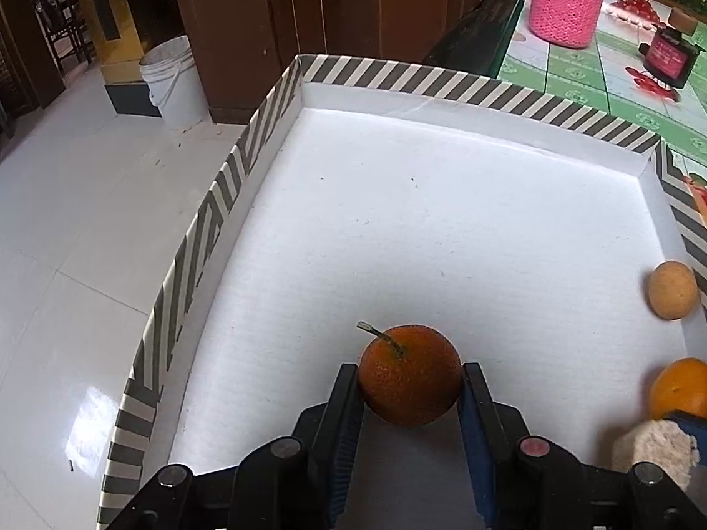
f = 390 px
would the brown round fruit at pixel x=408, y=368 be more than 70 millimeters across No.
